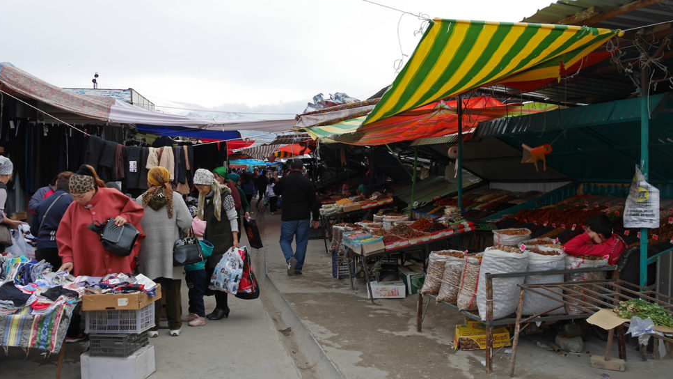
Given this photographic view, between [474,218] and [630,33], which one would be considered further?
[474,218]

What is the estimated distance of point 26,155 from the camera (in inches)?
253

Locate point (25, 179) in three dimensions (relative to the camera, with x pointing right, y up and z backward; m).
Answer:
(-4.22, 0.14, -6.43)

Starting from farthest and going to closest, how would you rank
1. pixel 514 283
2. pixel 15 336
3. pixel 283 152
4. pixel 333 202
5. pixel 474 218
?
1. pixel 283 152
2. pixel 333 202
3. pixel 474 218
4. pixel 514 283
5. pixel 15 336

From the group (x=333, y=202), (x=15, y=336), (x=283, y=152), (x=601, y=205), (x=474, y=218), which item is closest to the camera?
(x=15, y=336)

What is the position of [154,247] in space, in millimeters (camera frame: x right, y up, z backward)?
(-1938, -620, -5046)

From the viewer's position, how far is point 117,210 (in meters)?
4.55

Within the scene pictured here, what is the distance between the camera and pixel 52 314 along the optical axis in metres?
3.69

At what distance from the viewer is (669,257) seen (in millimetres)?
4667

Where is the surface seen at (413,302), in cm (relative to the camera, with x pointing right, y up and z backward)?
(112, -164, -682)

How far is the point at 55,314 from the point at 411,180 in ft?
40.3

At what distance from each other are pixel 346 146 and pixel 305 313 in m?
9.85

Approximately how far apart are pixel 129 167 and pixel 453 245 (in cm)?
547

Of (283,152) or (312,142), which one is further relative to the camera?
(283,152)

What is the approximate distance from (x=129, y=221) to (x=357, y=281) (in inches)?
179

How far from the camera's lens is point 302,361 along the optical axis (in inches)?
199

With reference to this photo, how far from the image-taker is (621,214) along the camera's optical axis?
21.8 feet

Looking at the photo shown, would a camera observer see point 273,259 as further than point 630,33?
Yes

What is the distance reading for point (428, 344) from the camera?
5.04m

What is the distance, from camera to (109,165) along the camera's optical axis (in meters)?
6.99

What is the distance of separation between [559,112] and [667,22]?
6.36 feet

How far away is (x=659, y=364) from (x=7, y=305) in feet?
18.6

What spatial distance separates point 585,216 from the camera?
23.5 ft
